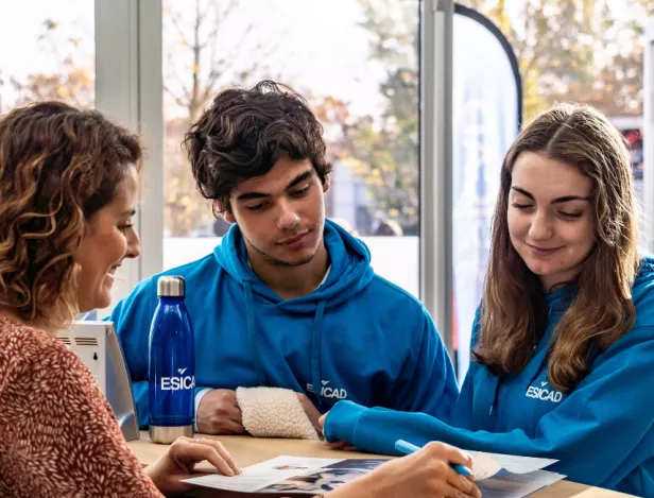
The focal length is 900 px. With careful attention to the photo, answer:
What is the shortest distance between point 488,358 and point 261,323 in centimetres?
55

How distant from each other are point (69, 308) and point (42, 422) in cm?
23

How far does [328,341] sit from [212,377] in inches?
11.2

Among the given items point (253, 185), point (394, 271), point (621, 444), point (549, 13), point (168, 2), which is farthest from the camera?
point (549, 13)

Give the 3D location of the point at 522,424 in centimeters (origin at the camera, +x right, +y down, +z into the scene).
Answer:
(39, 35, 180)

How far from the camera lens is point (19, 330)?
1.09 meters

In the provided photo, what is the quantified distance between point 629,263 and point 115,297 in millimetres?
1575

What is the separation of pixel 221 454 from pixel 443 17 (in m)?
2.22

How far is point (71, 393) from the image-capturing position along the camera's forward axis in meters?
1.07

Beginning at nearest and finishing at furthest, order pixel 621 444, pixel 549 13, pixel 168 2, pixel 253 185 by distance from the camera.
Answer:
pixel 621 444 < pixel 253 185 < pixel 168 2 < pixel 549 13

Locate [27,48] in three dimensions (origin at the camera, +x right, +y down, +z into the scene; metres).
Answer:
(-0.90, -0.60, 2.68)

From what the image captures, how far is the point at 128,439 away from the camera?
1889 millimetres

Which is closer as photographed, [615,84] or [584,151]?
[584,151]

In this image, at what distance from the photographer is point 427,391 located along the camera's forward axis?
2137mm

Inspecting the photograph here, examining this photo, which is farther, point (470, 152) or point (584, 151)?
point (470, 152)

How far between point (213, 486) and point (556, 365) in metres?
0.73

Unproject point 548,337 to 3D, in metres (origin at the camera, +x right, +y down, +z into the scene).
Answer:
(0.46, 0.18, 1.87)

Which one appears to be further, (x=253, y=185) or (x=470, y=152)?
(x=470, y=152)

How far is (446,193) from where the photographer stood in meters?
3.30

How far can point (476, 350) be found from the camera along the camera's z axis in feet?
6.51

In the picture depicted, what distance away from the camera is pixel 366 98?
3.51 meters

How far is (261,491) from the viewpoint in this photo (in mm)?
1340

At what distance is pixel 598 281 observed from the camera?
177 cm
